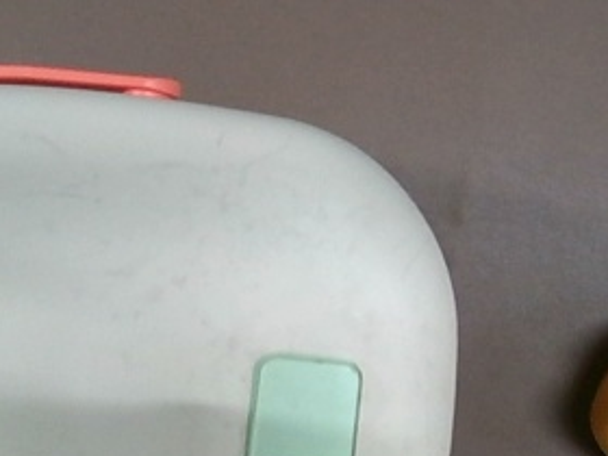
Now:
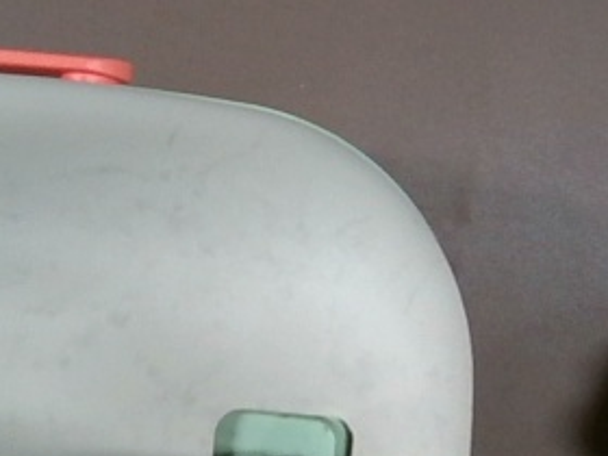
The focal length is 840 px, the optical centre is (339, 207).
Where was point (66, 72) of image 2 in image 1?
[128, 89]
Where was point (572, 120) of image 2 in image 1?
[553, 134]
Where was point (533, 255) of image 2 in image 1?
[518, 253]
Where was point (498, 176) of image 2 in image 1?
[487, 183]
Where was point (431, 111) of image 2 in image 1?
[428, 125]
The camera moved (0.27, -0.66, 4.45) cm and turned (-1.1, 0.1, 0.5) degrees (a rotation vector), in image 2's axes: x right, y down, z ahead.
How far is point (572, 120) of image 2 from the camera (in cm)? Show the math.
In image 1: (553, 134)
Lens distortion: small
With the camera's turn undone = (553, 134) rotated by (1.1, -0.1, -0.5) degrees = (551, 116)
Shift in x = 551 - 572 = -21 px
Pixels from centre = 551 - 339 = 212 px
Depth = (focal length * move right - pixels from centre * move ahead) / shift = (840 * 0.27 - 212 * 4.45) / (-21) = (226.8 - 943.4) / (-21) = -716.6 / (-21) = 34.1 cm
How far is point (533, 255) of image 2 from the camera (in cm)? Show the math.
In image 1: (518, 253)
Lens distortion: small
With the camera's turn undone = (518, 253) rotated by (1.1, -0.1, -0.5) degrees = (517, 235)
Shift in y = 235 - 255 = -20 px
Pixels from centre = 235 - 207 = 28 px
Depth = (focal length * move down - pixels from centre * move ahead) / shift = (840 * (-0.66) - 28 * 4.45) / (-20) = (-554.4 - 124.6) / (-20) = -679 / (-20) = 34.0 cm
